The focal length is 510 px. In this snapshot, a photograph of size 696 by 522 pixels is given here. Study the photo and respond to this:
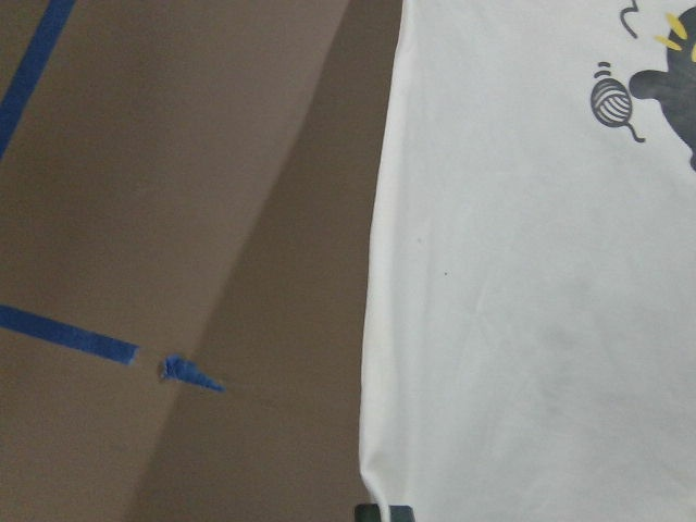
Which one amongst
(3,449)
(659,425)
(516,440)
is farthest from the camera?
(659,425)

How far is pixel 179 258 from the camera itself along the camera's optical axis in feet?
0.82

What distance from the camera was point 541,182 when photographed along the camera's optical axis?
0.960 feet

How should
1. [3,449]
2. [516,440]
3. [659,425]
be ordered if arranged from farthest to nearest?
[659,425], [516,440], [3,449]

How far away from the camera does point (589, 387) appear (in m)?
0.29

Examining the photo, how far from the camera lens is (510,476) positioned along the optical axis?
275 millimetres

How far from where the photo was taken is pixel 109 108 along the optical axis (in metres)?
0.24

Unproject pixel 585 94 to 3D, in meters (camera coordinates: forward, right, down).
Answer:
(0.302, 0.142, -0.102)

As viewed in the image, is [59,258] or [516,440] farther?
[516,440]

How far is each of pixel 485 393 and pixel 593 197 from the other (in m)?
0.13

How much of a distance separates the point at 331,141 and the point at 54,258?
0.478 ft

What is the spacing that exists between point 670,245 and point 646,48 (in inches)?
4.86

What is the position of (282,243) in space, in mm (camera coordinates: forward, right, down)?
(261, -34, -11)

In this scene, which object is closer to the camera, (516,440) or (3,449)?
(3,449)

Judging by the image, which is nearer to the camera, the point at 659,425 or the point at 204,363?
the point at 204,363

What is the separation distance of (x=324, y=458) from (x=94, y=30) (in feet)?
0.79

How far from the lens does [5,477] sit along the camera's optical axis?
8.94 inches

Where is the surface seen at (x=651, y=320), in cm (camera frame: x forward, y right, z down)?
(30.4, 18.3, 3.4)

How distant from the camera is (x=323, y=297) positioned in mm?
265

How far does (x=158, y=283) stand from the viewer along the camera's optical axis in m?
0.25

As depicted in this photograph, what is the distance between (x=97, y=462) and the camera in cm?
23.7

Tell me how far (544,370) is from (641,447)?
80 mm

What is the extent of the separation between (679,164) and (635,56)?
0.238 ft
